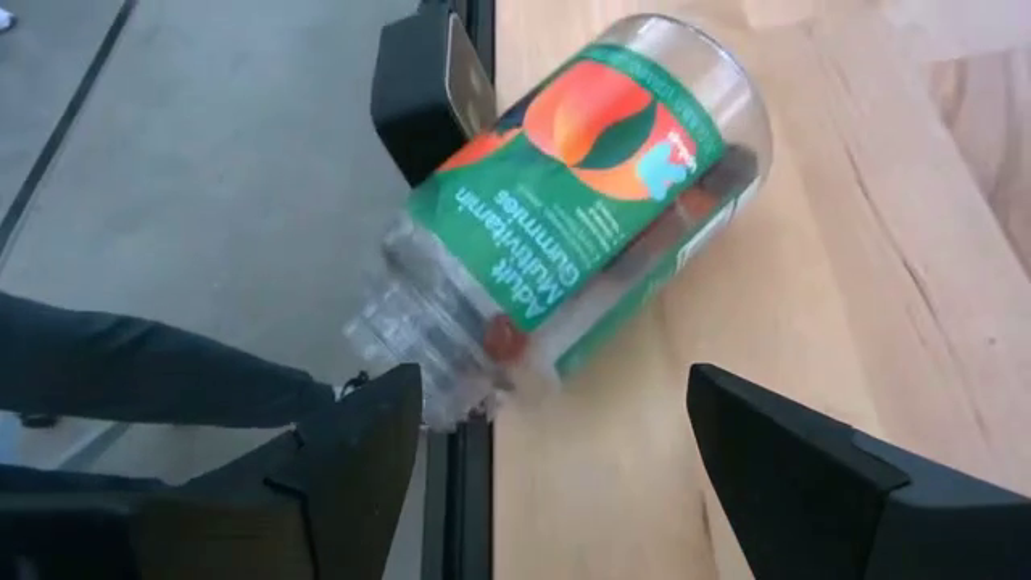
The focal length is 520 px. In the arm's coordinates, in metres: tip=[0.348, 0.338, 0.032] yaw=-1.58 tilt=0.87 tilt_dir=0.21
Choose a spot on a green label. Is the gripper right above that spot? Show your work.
Green label: at (563, 210)
Where the gripper would land: (590, 433)
Offset right in the image ~ 0.004 m
Offset up in the image ~ 0.033 m
Image right, in the arm's axes = (cos(yaw), sin(yaw)) = (cos(-1.58), sin(-1.58)) = (-0.009, -1.000)
Image up, in the arm's axes = (-sin(yaw), cos(yaw)) = (1.000, -0.009)
Move = offset right * image right + offset up * image up = 0.004 * (-0.009, -1.000) + 0.033 * (1.000, -0.009) = (0.033, -0.004) m
New position = tip + move = (0.348, 0.338) + (0.033, -0.004) = (0.381, 0.334) m
Distance to move = sqrt(0.033**2 + (-0.004)**2) = 0.033 m
Lined up (within 0.02 m)? 0.033 >= 0.02, so no
